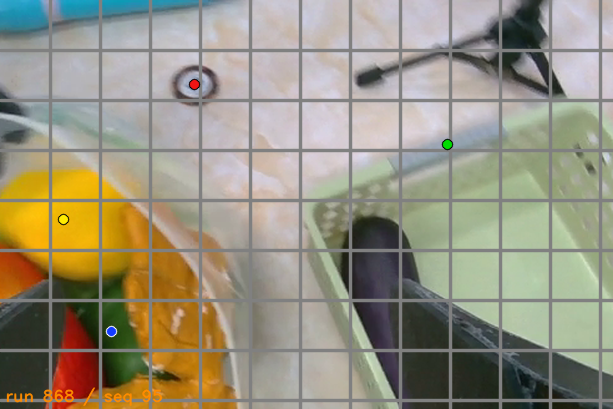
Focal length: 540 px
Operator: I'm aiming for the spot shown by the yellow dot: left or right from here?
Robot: left
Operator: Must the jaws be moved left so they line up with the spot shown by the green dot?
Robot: no
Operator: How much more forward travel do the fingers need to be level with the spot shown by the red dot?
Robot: approximately 29.9 centimeters
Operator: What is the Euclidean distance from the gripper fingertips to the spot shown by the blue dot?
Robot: approximately 12.2 centimeters
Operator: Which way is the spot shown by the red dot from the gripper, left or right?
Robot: left
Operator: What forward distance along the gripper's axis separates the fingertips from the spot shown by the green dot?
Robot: approximately 17.3 centimeters
